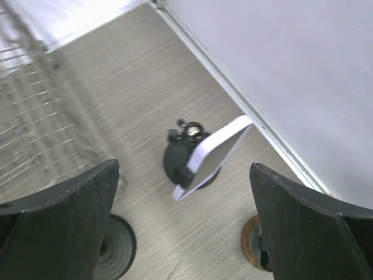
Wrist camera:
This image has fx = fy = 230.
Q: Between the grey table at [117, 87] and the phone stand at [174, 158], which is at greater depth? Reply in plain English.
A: Looks like the grey table.
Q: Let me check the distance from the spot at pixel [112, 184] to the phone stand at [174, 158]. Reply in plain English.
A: About 298 millimeters.
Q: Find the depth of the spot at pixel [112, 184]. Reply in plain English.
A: Its depth is about 137 millimeters.
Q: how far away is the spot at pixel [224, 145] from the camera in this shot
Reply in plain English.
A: 228 millimeters or so.
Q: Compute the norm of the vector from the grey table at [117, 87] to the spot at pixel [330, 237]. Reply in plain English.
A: I get 501 millimeters.
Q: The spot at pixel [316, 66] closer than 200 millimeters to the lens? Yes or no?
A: no
